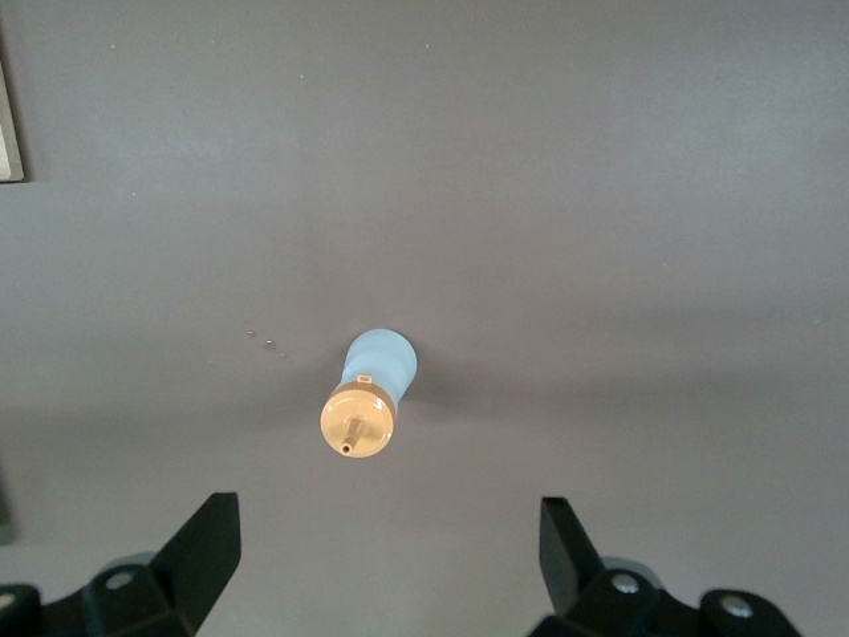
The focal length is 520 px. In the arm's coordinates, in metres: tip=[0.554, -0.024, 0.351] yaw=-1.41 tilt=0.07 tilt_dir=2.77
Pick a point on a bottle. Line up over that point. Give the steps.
Bottle: pixel (361, 410)
Spot straight below the gripper: (426, 317)
Offset right in the picture ~ -0.043 m
Offset up in the picture ~ -0.039 m
Picture right, in the arm's axes = (cos(yaw), sin(yaw)) = (cos(-1.41), sin(-1.41)) = (0.160, -0.987)
Picture up, in the arm's axes = (-sin(yaw), cos(yaw)) = (0.987, 0.160)
Move = offset right * picture right + offset up * picture up = -0.043 * (0.160, -0.987) + (-0.039) * (0.987, 0.160) = (-0.045, 0.036) m
New position = tip + move = (0.554, -0.024) + (-0.045, 0.036) = (0.509, 0.012) m
Distance to move = sqrt((-0.045)**2 + 0.036**2) = 0.058 m
Lined up to begin with (within 0.02 m)? 0.058 >= 0.02, so no
